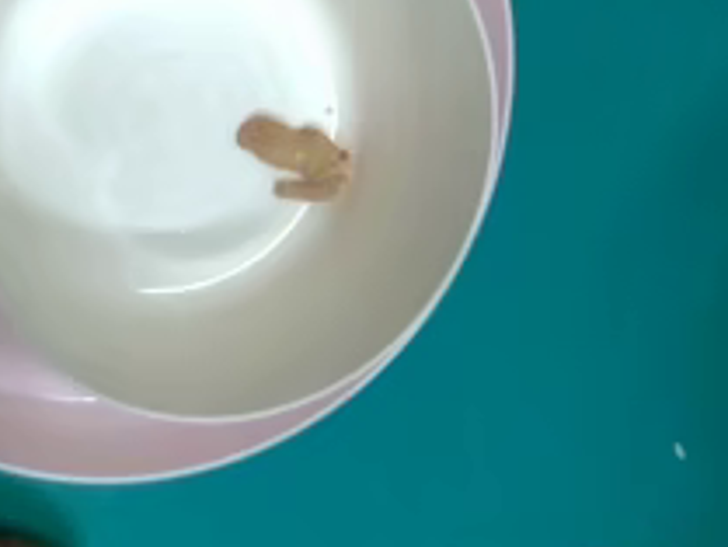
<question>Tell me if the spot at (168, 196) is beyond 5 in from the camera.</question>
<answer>Yes</answer>
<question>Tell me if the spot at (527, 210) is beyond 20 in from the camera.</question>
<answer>No</answer>
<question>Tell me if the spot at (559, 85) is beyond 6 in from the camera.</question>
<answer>Yes</answer>
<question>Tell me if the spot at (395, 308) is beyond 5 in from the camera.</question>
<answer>Yes</answer>
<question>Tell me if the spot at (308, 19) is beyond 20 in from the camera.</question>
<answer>No</answer>
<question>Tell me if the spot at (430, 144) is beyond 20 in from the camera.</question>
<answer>No</answer>
